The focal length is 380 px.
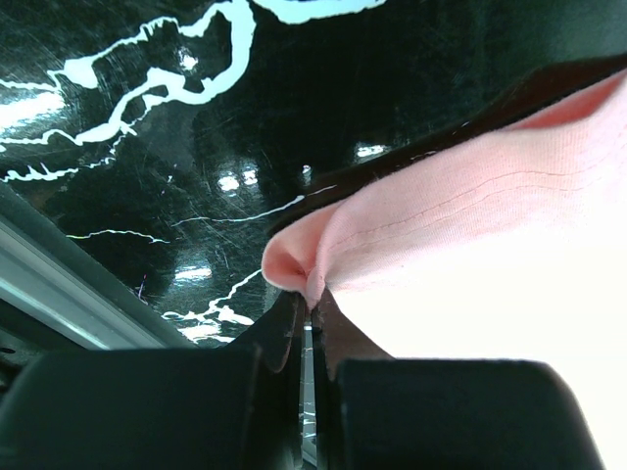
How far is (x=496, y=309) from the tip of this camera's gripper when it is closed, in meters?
0.090

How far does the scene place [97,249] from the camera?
5.20 inches

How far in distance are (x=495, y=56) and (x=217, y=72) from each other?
6.3cm

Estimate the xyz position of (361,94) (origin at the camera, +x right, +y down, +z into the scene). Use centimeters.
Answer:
(1.1, -3.4, 9.1)

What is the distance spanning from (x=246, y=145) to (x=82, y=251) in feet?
0.253

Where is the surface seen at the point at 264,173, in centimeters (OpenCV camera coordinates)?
(-1.4, -1.8, 10.9)

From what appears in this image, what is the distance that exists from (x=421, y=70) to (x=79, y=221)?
111 mm

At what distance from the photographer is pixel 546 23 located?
0.080m

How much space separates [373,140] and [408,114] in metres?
0.011

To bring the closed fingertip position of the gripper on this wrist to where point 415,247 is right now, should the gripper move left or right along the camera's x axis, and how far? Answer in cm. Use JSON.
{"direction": "right", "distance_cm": 3.7}

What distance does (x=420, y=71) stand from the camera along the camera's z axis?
87 millimetres

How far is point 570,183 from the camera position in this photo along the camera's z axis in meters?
0.112

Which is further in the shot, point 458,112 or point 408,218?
point 408,218

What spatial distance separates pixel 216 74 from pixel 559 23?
7.5 centimetres

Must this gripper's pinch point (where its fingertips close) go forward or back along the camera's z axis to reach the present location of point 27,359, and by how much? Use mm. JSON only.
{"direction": "forward", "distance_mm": 33}

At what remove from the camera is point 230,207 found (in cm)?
11.8

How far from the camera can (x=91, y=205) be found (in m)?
0.116

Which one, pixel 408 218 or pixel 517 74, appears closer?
pixel 517 74

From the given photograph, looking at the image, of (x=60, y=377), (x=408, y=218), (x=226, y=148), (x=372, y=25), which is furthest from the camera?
(x=408, y=218)

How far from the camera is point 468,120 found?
3.82 inches

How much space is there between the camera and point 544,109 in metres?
0.095

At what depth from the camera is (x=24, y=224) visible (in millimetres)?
137

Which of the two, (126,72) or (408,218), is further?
(408,218)

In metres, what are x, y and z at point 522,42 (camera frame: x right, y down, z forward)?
(0.045, -0.043, 0.083)

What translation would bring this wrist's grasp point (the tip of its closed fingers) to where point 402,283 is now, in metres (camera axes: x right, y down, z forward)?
(0.036, -0.002, 0.001)

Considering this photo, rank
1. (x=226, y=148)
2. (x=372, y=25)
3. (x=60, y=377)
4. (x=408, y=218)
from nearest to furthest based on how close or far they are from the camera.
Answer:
(x=60, y=377) < (x=372, y=25) < (x=226, y=148) < (x=408, y=218)

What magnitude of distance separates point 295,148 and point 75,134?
0.057 m
